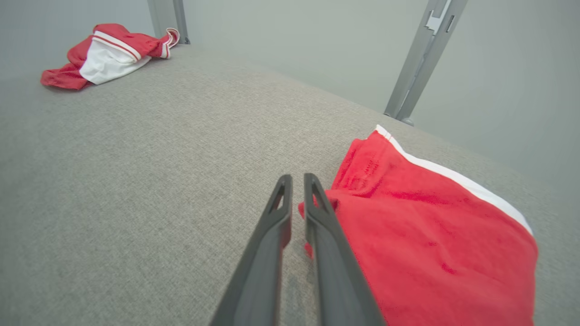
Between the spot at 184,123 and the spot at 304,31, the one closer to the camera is the spot at 184,123.
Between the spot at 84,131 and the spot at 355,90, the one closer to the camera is the spot at 84,131.
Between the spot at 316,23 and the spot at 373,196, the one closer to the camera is the spot at 373,196.
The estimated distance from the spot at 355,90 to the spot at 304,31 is 24 cm.
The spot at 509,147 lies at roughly 51 cm from the camera.
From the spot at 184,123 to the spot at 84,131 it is 11 cm.
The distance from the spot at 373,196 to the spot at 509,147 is 57 cm.
